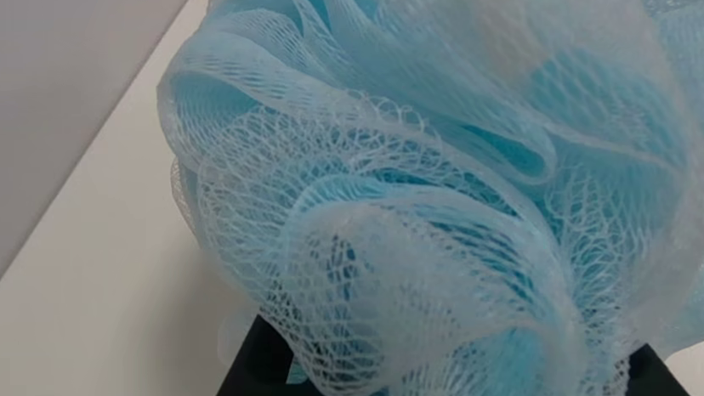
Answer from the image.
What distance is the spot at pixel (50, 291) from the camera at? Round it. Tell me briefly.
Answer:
Around 10 in.
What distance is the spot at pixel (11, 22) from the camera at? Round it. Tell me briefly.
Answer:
Around 10 in.
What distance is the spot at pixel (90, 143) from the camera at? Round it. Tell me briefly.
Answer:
Around 12 in.
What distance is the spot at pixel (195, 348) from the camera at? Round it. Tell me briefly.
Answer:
Around 9 in.
